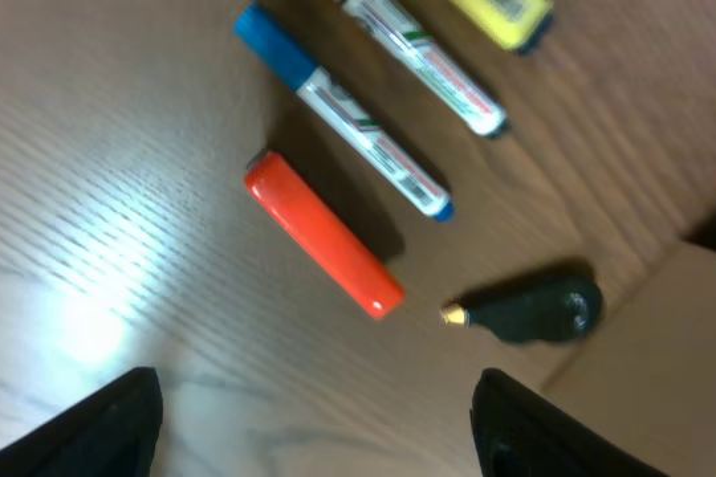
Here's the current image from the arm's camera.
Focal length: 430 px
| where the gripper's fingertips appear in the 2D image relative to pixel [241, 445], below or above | Above |
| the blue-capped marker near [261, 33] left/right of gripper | Left |
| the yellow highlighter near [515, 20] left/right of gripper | Right |
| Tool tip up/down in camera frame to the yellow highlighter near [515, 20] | Up |
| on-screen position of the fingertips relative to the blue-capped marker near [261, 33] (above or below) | Below |
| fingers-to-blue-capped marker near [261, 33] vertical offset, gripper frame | 7 centimetres up |
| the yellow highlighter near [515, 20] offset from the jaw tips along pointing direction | 15 centimetres |
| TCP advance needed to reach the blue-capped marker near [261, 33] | 13 centimetres |
